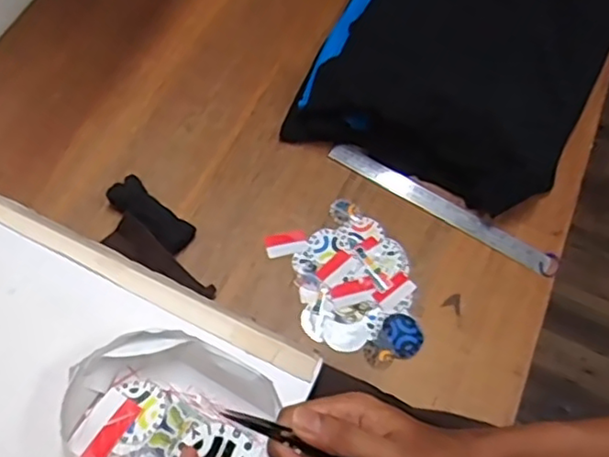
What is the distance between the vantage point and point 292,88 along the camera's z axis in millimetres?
961

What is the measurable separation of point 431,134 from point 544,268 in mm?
232

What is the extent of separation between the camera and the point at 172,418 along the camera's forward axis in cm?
54.6

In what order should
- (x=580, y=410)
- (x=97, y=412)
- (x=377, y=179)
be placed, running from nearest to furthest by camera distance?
(x=97, y=412), (x=377, y=179), (x=580, y=410)

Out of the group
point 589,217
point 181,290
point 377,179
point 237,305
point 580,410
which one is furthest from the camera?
point 589,217

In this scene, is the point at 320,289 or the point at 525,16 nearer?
the point at 320,289

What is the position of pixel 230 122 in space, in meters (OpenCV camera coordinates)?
(-0.107, -0.154, 0.899)

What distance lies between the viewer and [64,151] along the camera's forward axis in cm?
86.8

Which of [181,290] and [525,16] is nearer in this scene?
[181,290]

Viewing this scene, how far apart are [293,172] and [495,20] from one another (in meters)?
0.488

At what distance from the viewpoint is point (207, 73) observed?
933 mm

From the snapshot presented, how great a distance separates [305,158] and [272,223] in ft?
0.389

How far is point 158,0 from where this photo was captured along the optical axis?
1.011m

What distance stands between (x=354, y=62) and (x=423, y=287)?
1.081ft

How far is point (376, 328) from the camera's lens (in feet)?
2.577

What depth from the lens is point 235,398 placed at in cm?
56.1

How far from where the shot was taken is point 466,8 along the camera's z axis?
42.58 inches

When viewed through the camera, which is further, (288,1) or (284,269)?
(288,1)

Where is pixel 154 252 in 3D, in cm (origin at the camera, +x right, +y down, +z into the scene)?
(-19.7, 3.2, 81.0)

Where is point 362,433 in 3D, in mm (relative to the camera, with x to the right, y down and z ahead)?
(35, 124, 381)

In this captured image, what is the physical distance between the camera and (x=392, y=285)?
2.662 ft

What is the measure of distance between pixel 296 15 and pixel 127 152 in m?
0.364

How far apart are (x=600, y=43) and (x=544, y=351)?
82.3 centimetres
